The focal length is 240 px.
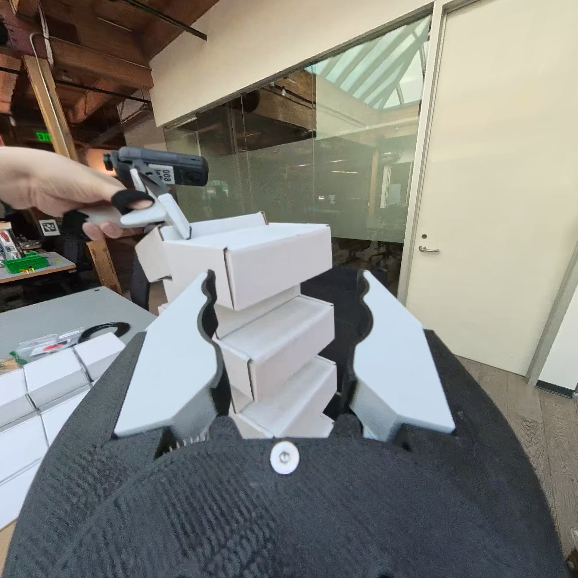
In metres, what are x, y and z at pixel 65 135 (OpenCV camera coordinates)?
(-2.710, -1.856, 2.940)

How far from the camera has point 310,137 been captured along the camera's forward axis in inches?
91.20

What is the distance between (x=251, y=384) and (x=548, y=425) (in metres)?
2.122

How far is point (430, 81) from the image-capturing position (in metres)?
1.593

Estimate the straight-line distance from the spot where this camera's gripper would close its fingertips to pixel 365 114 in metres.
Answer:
2.365

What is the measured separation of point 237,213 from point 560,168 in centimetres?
301.7

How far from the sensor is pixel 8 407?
1.842 ft

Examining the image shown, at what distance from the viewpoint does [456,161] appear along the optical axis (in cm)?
169.4

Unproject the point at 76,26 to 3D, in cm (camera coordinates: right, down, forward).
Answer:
(-246.7, -305.6, 282.1)

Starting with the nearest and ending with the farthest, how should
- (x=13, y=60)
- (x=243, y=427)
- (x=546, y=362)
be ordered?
(x=243, y=427), (x=546, y=362), (x=13, y=60)

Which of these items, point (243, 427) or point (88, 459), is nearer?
point (88, 459)

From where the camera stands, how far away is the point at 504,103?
147.3 cm

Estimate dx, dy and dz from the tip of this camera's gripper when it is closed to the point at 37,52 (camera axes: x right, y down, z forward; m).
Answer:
(-2.749, -2.573, 2.496)

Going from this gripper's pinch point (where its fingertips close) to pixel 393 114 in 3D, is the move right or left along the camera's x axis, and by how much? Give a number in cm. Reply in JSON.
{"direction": "right", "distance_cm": 79.2}

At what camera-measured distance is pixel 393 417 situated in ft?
0.202

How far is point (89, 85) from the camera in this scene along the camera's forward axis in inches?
155.31

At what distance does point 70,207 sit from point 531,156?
7.252 feet

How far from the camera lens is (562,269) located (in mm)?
1529

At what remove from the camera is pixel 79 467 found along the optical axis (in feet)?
0.172

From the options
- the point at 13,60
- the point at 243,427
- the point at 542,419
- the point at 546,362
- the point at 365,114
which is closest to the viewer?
the point at 243,427

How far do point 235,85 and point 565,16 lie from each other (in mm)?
2537

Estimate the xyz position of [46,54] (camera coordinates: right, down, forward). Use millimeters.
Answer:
(-2702, -2621, 2705)

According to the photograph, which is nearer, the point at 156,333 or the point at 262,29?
the point at 156,333

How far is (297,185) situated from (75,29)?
3221mm

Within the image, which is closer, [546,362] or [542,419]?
[542,419]

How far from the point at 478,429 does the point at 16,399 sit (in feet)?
2.897

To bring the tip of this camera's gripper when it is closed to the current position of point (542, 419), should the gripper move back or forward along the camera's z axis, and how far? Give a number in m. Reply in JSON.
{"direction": "forward", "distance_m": 1.337}
